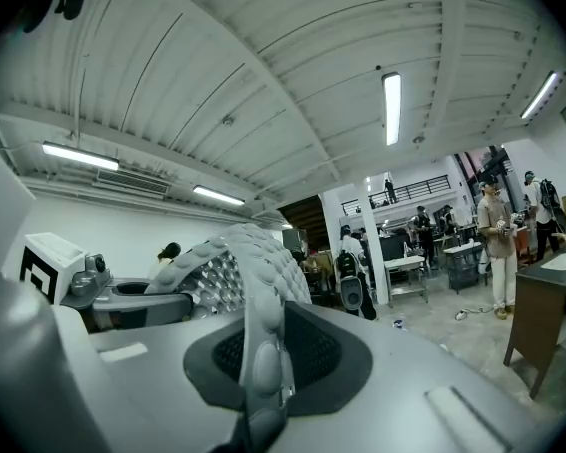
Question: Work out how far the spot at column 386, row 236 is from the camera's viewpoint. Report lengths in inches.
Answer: 110.2 inches

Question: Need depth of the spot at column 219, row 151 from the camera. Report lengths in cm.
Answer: 205.9 centimeters

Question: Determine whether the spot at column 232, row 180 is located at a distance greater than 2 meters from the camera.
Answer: Yes

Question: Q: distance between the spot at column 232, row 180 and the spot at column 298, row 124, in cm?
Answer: 153.3 centimeters

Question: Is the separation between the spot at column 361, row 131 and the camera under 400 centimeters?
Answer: Yes

